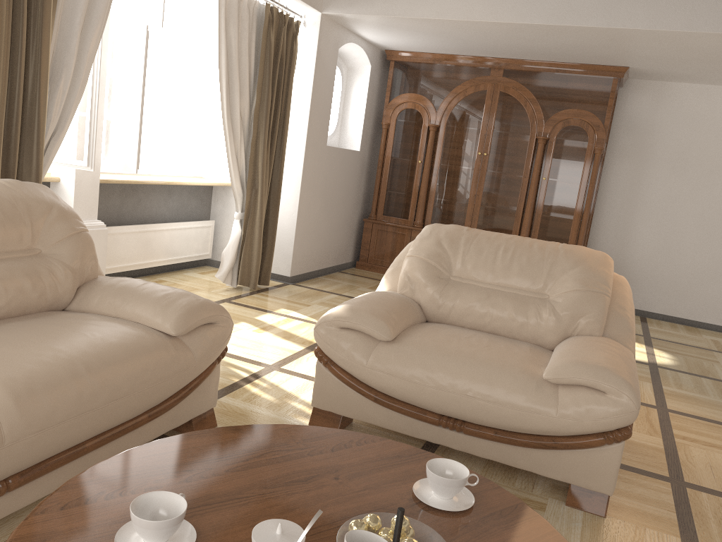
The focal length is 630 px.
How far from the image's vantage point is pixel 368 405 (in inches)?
103

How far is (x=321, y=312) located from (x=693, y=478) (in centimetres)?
271

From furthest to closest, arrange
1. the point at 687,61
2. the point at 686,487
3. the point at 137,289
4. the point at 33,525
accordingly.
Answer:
the point at 687,61, the point at 686,487, the point at 137,289, the point at 33,525

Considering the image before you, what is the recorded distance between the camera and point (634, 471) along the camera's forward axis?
272cm

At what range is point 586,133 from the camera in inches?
230

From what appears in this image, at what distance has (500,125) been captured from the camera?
6.13 m

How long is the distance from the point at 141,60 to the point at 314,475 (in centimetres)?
325

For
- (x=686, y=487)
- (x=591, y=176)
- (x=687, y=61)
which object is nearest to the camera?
(x=686, y=487)

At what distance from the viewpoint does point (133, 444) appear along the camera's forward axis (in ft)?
7.02

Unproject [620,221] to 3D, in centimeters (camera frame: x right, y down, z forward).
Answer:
(262, -50, 633)

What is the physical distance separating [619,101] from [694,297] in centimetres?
208

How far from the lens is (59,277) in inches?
91.5

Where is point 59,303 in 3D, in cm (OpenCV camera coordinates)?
(-114, 12, 236)

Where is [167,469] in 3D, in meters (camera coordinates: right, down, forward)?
(-0.45, 0.46, 1.46)

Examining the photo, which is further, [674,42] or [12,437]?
[674,42]

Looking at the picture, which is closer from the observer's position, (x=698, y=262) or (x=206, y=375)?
(x=206, y=375)

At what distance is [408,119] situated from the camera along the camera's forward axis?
21.3 feet

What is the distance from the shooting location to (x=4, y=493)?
1.65m

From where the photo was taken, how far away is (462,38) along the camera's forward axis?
17.7ft

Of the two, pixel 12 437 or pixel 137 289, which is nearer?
pixel 12 437

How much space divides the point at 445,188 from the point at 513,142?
2.64 ft

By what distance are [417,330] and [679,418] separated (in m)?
1.80

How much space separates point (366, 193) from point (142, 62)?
3.34 meters
